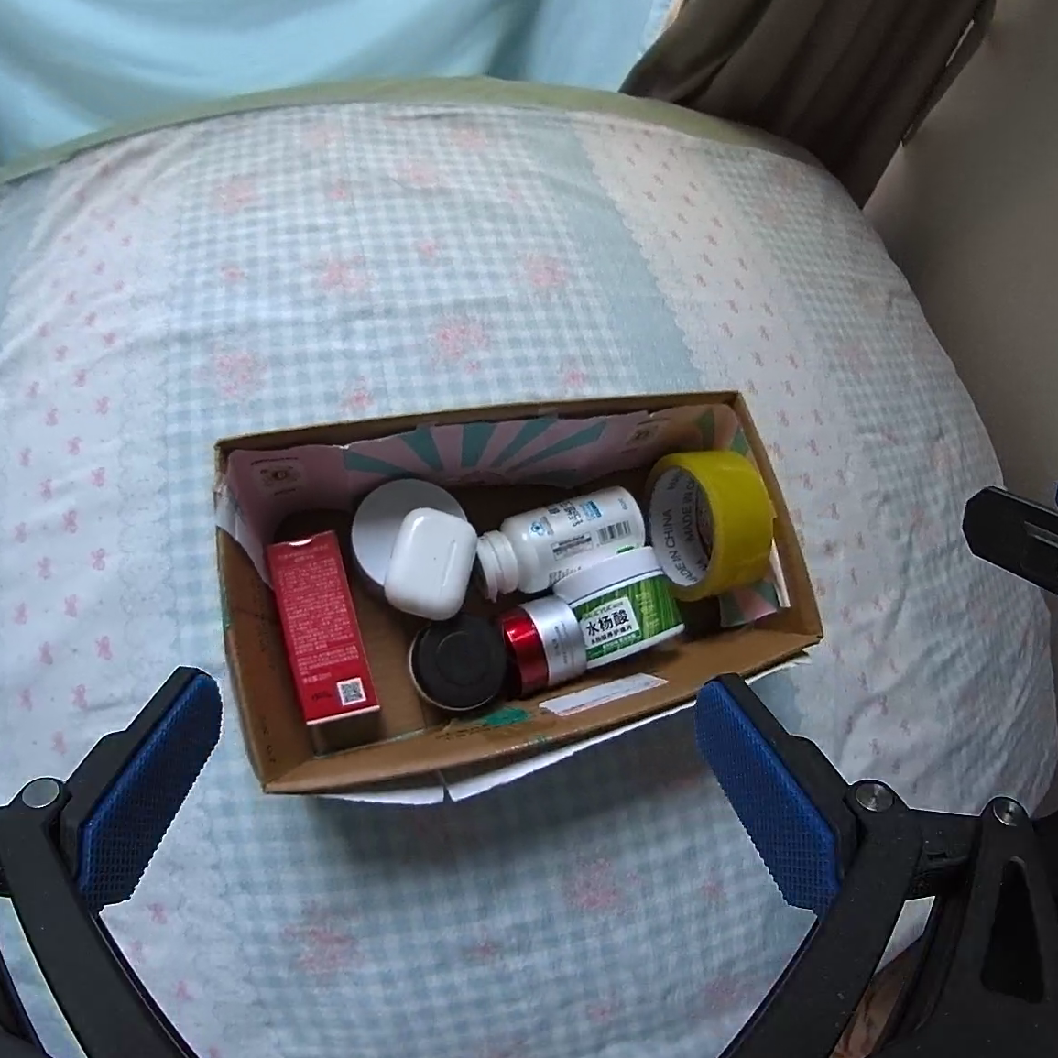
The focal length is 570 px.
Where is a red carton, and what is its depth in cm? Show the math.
Pixel: (324, 655)
Edges: (298, 540), (342, 720)
Apparent size = sqrt((342 - 298)^2 + (720 - 540)^2) = 185 px
Actual size: about 10.1 cm
Depth = focal length * actual size / apparent size = 570 * 10.1 / 185 = 31.1 cm
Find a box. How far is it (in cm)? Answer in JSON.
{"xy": [268, 477], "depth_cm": 29.6}
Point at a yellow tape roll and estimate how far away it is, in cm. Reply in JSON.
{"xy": [712, 514], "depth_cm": 30.0}
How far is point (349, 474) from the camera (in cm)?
30.4
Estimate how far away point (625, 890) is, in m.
0.296
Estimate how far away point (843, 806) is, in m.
0.065
